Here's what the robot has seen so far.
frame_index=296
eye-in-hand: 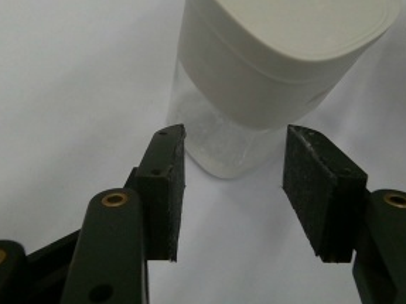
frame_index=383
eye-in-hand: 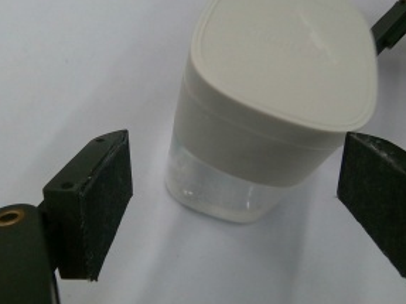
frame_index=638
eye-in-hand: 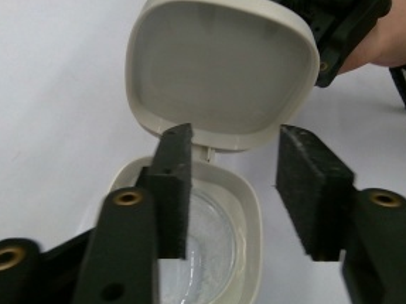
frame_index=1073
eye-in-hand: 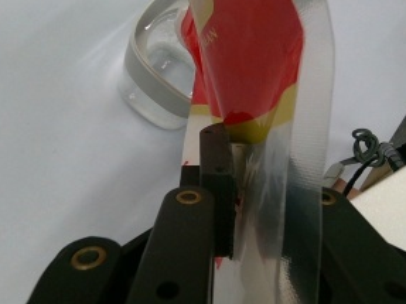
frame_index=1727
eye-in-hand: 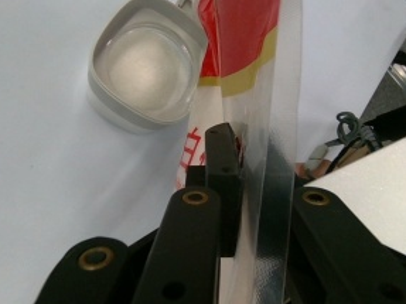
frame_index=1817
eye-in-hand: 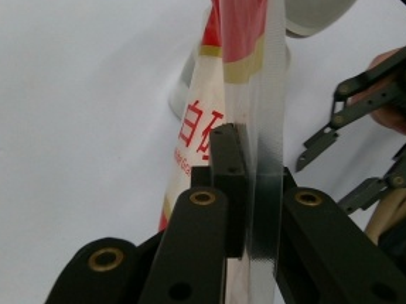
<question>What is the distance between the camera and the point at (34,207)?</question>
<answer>The point at (34,207) appears at a camera distance of 26.7 cm.</answer>
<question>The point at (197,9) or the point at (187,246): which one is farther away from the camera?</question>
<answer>Between the point at (197,9) and the point at (187,246), the more distant from the lens is the point at (197,9).</answer>
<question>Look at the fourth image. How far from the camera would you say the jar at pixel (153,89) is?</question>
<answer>From the look of it, the jar at pixel (153,89) is 19.4 cm from the camera.</answer>
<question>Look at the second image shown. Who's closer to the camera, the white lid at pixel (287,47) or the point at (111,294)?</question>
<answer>Comparing how far the white lid at pixel (287,47) and the point at (111,294) are from the camera, the nearer is the white lid at pixel (287,47).</answer>
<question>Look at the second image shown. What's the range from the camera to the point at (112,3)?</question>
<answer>The point at (112,3) is at a depth of 28.2 cm.</answer>
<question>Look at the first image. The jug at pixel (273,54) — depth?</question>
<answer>Seen from the camera, the jug at pixel (273,54) lies at a depth of 11.7 cm.</answer>
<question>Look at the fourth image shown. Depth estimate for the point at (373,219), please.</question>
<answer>The distance between the camera and the point at (373,219) comes out to 11.6 cm.</answer>
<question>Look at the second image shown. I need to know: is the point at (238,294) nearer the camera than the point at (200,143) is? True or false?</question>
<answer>false</answer>
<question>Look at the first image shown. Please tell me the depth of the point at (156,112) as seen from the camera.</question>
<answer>The image puts the point at (156,112) at a depth of 21.8 cm.</answer>
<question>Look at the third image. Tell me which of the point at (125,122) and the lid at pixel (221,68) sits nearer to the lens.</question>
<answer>Between the point at (125,122) and the lid at pixel (221,68), the lens is nearest to the lid at pixel (221,68).</answer>
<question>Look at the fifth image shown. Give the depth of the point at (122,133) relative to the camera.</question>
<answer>The distance between the lens and the point at (122,133) is 28.3 cm.</answer>
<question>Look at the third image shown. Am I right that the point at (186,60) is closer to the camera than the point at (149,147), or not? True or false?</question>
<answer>true</answer>
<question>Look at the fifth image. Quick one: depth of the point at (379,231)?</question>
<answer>The distance between the camera and the point at (379,231) comes out to 12.2 cm.</answer>
